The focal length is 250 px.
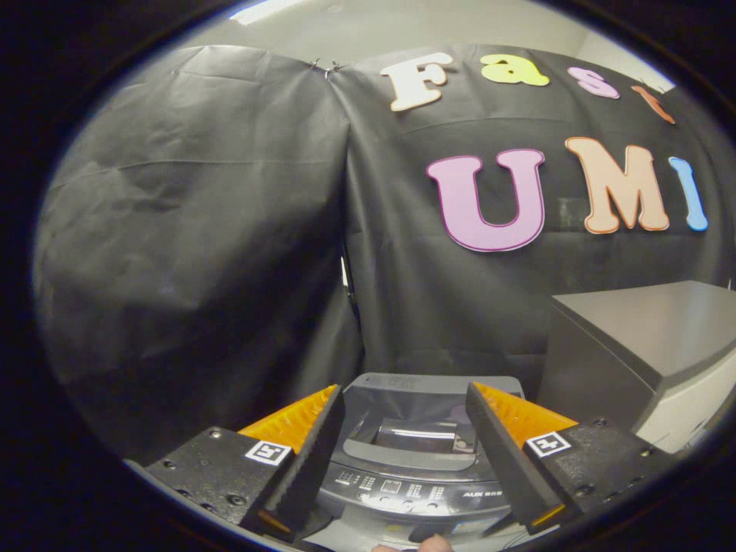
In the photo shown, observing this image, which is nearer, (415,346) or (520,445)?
(520,445)

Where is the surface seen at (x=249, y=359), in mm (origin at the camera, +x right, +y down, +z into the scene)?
(-192, 146, 346)

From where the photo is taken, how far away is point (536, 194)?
282mm

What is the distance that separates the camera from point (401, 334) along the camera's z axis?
1.319 feet

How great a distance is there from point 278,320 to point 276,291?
0.05m

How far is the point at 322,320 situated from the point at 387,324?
0.364ft

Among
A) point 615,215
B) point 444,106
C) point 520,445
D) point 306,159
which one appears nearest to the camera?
point 520,445

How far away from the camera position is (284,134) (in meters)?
0.36

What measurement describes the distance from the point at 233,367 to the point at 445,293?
1.175 feet

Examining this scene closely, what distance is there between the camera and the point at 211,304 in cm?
30.7

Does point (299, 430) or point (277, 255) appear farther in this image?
point (277, 255)

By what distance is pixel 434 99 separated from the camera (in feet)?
1.00

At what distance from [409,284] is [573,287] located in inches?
10.26

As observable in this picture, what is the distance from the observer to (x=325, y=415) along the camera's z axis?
102 millimetres

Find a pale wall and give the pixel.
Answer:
[401, 24]

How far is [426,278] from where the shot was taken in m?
0.38

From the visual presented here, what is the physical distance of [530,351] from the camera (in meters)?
0.32

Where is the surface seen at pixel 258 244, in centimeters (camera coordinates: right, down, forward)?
(-16.8, -5.6, 35.7)
